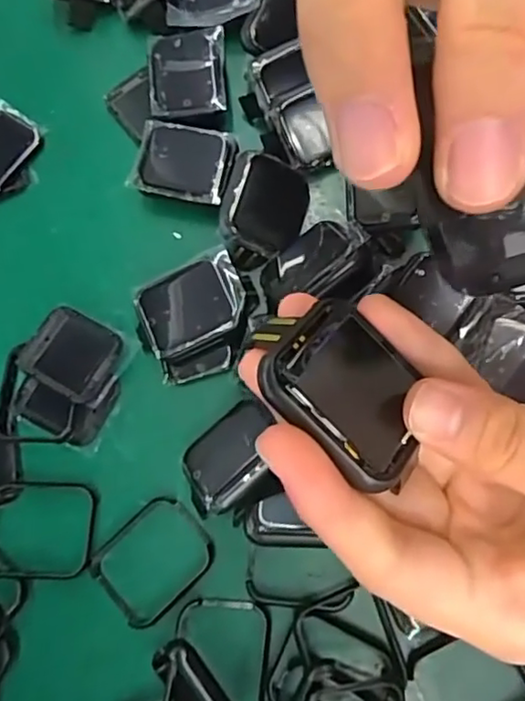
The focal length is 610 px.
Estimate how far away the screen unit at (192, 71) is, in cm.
28.6
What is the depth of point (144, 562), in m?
0.246
